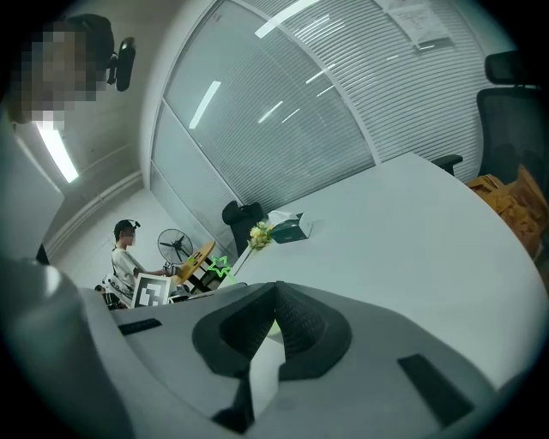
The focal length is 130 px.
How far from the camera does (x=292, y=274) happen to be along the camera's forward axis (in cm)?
38.2

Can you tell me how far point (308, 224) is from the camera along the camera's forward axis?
503 millimetres

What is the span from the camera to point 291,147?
28.83 inches

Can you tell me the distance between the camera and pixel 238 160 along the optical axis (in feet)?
3.071

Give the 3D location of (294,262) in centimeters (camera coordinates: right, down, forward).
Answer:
(6.4, 14.9, 42.2)

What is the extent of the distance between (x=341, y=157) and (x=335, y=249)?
1.843 ft

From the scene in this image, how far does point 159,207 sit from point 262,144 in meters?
2.794

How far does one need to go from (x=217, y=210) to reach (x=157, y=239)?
1936 mm

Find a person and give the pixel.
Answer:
[127,249]

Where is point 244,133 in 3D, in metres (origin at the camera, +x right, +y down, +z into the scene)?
(-0.209, -0.583, 0.781)

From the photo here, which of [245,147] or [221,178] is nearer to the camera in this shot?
[245,147]

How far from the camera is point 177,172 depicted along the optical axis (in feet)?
4.403

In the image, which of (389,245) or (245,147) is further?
(245,147)

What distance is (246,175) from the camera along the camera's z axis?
992 mm

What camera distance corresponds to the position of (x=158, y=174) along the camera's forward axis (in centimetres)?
158.4

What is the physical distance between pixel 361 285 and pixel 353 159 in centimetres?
66.9

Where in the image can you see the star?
(220, 267)

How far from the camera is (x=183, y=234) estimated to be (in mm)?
2213

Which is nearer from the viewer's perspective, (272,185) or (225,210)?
(272,185)
